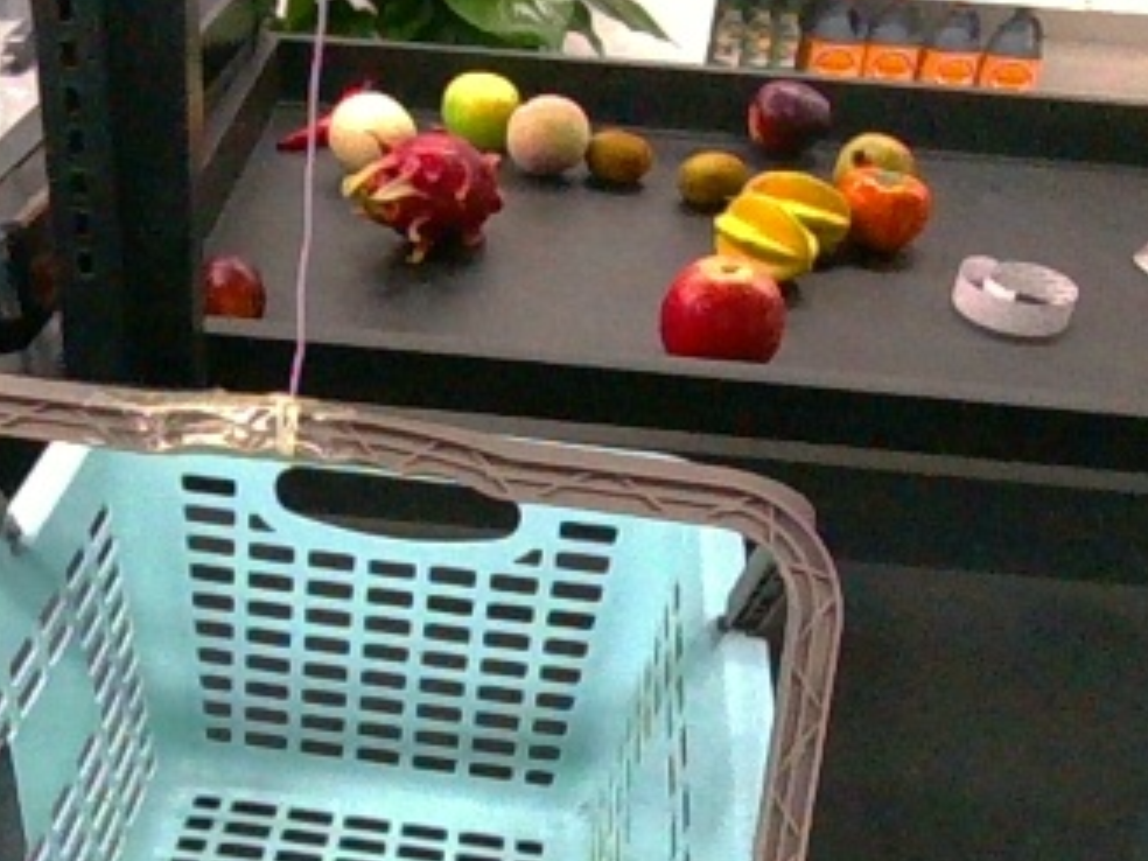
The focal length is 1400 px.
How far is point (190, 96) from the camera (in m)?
0.840
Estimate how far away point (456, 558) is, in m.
0.635
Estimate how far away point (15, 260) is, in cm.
88.0
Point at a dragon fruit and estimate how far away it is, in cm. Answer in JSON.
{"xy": [432, 190], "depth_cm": 121.8}
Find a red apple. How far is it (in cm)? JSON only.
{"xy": [719, 306], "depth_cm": 107.7}
